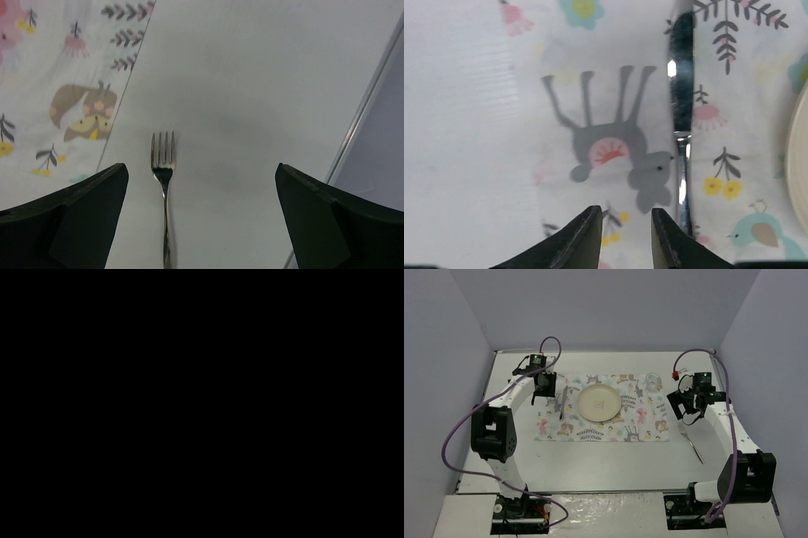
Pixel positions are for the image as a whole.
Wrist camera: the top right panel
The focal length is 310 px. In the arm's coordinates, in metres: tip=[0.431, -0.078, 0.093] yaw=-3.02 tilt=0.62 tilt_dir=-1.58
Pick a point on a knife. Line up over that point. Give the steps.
Knife: at (680, 77)
Where the gripper would land: (620, 174)
Error right in the picture ≈ 0.038 m
Error up in the picture ≈ 0.065 m
Picture right, in the arm's axes = (cos(yaw), sin(yaw)) = (cos(-3.02), sin(-3.02)) = (-0.993, -0.121)
Picture up, in the arm's axes = (-sin(yaw), cos(yaw)) = (0.121, -0.993)
Move = error right * picture right + error up * picture up = 0.038 * (-0.993, -0.121) + 0.065 * (0.121, -0.993) = (-0.030, -0.069) m
Target = tip + move = (0.431, -0.078) + (-0.030, -0.069) = (0.401, -0.147) m
Length of the move = sqrt((-0.030)^2 + (-0.069)^2) = 0.075 m
Lined up to begin with (within 0.02 m)? 0.075 >= 0.02, so no
